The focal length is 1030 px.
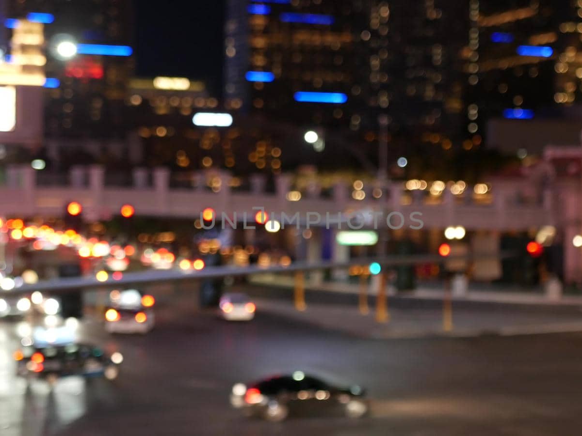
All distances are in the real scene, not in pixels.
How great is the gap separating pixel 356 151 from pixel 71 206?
18627mm

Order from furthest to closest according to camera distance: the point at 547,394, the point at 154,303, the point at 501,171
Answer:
the point at 501,171, the point at 154,303, the point at 547,394

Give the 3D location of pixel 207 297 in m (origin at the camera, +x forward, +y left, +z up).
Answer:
(15.22, 1.23, -1.17)

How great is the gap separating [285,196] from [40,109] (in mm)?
18638

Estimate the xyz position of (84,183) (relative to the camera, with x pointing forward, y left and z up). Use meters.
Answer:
(43.17, 8.61, 1.42)

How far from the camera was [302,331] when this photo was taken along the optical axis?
121 ft

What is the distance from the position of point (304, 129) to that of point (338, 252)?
1480 cm

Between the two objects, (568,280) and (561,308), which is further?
(568,280)

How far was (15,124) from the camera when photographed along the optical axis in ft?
86.5

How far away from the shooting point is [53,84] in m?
57.8

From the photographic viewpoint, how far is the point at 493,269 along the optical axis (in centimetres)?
3264

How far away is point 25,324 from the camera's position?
127 feet

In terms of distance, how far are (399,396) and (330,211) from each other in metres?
24.4

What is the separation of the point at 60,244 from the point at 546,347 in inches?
1330

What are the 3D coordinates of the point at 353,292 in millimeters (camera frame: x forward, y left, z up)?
(45613, -2776, -3290)

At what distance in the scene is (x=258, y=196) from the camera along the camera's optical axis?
45.8 m

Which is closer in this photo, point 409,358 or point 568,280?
point 409,358

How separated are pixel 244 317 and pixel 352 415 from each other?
18618 millimetres

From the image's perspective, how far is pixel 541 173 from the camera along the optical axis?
5508 cm

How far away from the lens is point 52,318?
40.8 metres

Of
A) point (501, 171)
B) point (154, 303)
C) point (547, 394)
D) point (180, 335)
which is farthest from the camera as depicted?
point (501, 171)

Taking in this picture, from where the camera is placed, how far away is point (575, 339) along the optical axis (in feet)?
113
